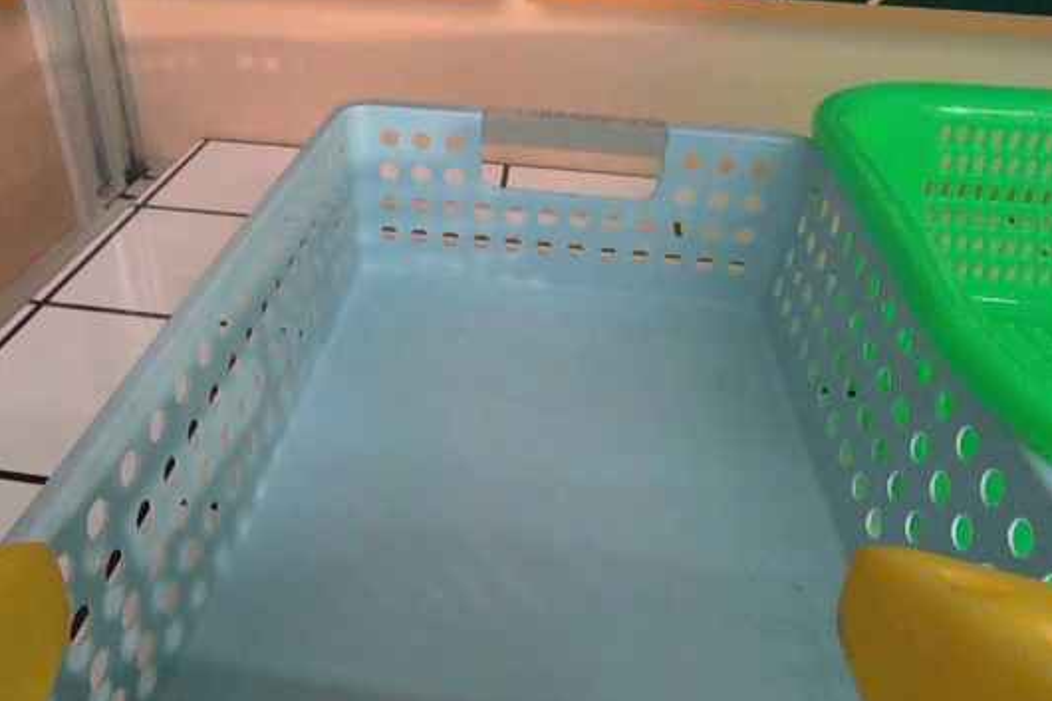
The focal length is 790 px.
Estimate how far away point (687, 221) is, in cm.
35.1
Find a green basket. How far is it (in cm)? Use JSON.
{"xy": [961, 175], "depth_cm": 35.4}
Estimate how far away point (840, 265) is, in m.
0.277
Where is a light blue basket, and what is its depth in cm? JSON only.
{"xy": [485, 475], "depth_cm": 26.8}
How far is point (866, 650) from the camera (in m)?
0.090
